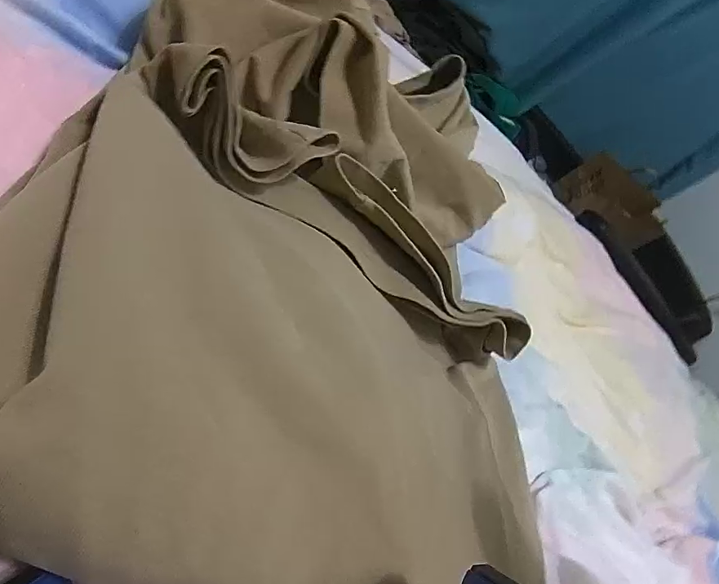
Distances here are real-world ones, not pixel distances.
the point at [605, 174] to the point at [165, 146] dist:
1746 mm
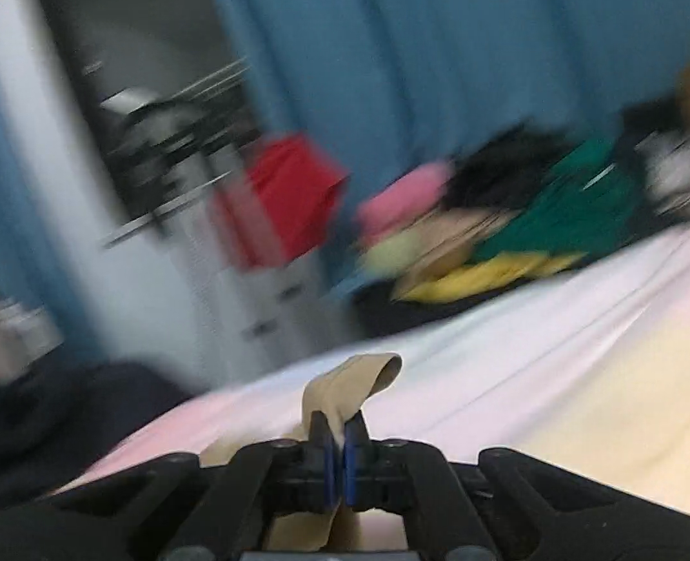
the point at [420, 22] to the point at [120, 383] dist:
1088 mm
